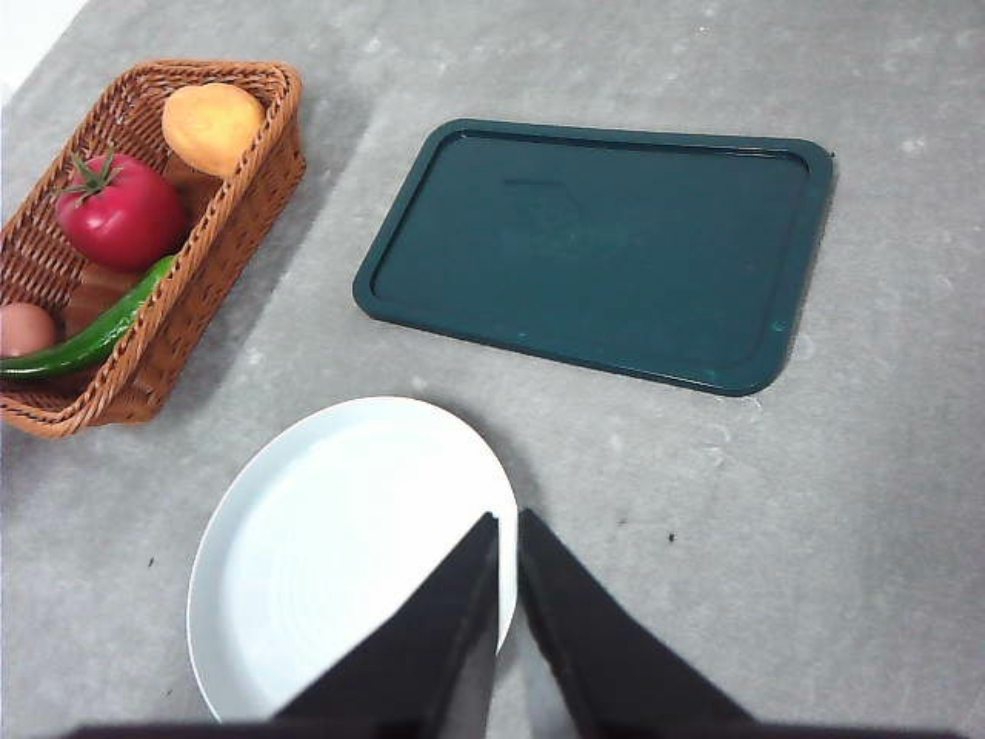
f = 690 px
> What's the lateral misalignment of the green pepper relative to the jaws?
Left: 0.266 m.
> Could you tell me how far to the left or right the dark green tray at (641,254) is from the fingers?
Right: 0.078 m.
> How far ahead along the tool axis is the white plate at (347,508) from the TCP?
0.222 m.
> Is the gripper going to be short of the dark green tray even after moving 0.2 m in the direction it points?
Yes.
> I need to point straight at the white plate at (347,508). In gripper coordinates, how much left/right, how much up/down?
Left: 0.087 m, down: 0.137 m.
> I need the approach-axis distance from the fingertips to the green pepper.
0.324 m.
